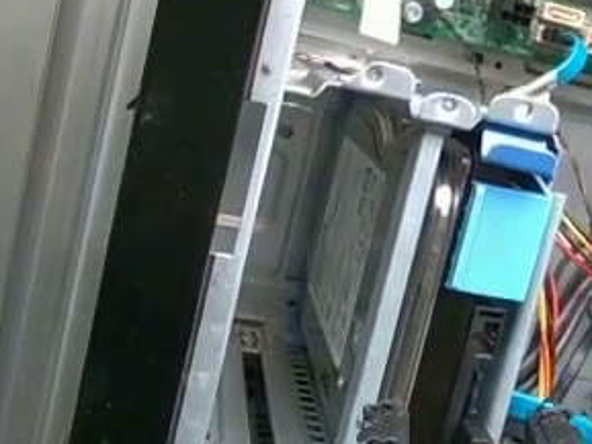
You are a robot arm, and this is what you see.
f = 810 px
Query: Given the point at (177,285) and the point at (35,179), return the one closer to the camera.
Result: point at (177,285)
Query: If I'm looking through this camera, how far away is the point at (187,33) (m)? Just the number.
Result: 0.152
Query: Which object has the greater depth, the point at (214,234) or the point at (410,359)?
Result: point at (410,359)
